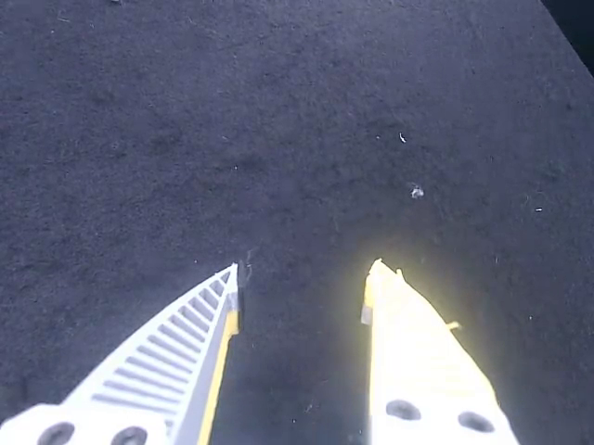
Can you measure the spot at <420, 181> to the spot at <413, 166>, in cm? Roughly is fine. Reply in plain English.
A straight line from the spot at <420, 181> to the spot at <413, 166> would be 1 cm long.
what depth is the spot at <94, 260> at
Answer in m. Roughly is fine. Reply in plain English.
In this image, the depth of the spot at <94, 260> is roughly 0.19 m.
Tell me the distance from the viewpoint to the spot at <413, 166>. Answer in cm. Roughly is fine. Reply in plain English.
The spot at <413, 166> has a depth from the camera of 28 cm.
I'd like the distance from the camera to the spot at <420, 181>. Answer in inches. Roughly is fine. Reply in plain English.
In this image, the depth of the spot at <420, 181> is roughly 11 in.
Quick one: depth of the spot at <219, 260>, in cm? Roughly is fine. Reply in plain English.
The estimated depth of the spot at <219, 260> from the camera is 21 cm.
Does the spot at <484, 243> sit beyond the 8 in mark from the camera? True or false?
true
